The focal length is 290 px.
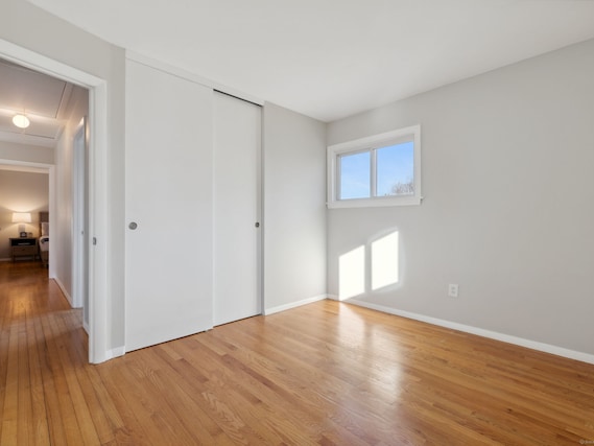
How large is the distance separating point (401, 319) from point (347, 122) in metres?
2.56

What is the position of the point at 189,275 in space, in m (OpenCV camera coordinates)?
(-1.02, 0.49, 2.77)

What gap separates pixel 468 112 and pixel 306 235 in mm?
2257

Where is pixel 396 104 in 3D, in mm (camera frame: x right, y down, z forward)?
(1155, -1373, 3376)

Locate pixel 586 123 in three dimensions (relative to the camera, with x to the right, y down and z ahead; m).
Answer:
(2.24, -0.77, 2.23)

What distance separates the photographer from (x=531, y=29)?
2111 millimetres

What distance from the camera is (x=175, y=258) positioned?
2674 millimetres

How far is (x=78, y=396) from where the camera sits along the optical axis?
179 centimetres

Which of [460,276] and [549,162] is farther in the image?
[460,276]

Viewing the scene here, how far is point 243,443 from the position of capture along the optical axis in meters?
1.41

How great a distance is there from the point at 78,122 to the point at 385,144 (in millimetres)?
3540

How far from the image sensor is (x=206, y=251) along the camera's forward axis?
2.89m

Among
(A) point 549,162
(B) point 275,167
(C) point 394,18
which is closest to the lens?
(C) point 394,18

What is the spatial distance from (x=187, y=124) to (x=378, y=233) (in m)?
2.42

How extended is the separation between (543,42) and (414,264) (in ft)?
7.19

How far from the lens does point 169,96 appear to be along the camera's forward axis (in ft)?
8.65

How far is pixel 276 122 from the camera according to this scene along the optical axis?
3.54 meters

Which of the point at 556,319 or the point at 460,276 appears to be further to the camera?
the point at 460,276

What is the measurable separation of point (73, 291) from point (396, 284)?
13.0ft

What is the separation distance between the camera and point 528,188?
248cm

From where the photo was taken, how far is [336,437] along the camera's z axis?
1447mm

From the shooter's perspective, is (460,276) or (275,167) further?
(275,167)

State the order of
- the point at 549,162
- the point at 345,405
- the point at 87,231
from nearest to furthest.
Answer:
the point at 345,405 → the point at 549,162 → the point at 87,231
